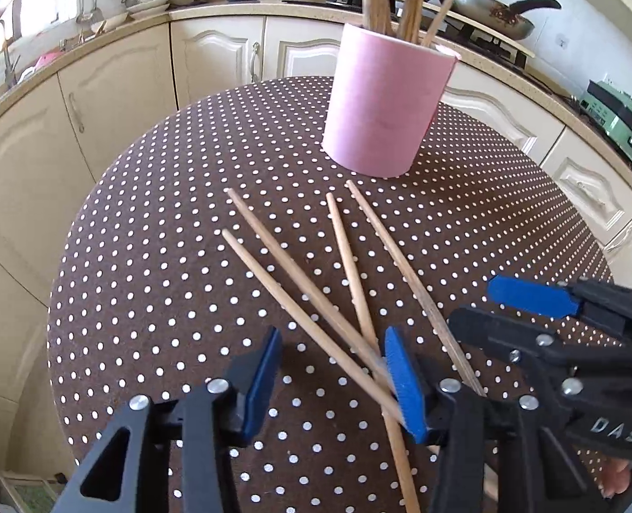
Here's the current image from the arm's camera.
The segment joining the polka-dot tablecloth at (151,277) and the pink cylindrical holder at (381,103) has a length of 18 cm.
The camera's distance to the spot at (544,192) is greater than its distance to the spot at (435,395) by 19 cm.
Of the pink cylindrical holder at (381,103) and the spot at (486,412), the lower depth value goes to the spot at (486,412).
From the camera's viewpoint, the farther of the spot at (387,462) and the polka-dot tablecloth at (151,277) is the polka-dot tablecloth at (151,277).
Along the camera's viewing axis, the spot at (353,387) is 12 cm out.
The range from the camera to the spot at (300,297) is 14 cm.
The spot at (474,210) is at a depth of 20 cm.
